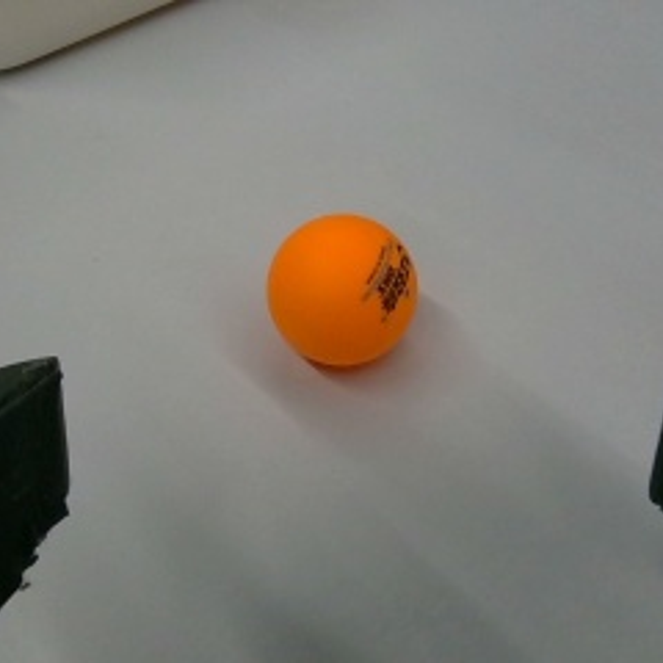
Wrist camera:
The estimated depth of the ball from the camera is 141 millimeters.
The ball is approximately 38 millimeters in width.
